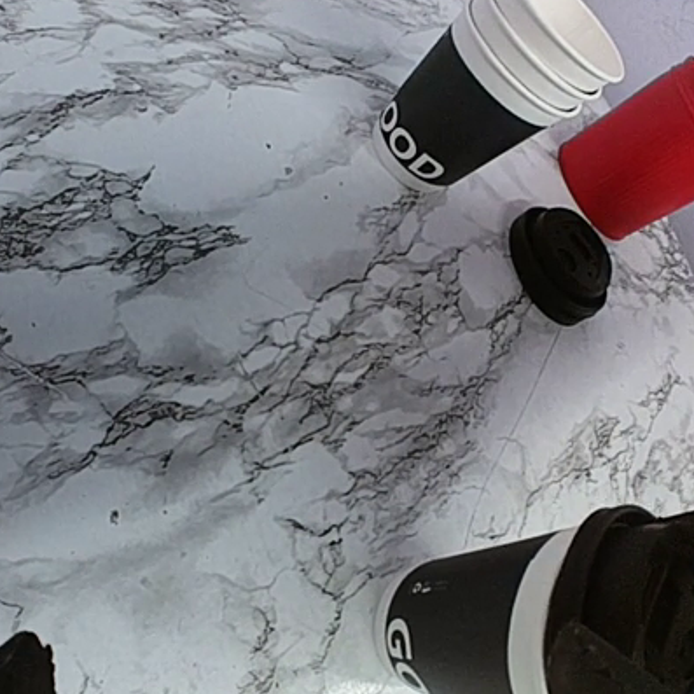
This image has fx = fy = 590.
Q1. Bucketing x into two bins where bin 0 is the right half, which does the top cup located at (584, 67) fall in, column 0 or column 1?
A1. column 0

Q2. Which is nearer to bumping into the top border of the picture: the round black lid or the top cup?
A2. the top cup

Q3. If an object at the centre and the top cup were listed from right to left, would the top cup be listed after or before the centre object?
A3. before

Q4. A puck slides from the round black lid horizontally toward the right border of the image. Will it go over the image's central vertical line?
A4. no

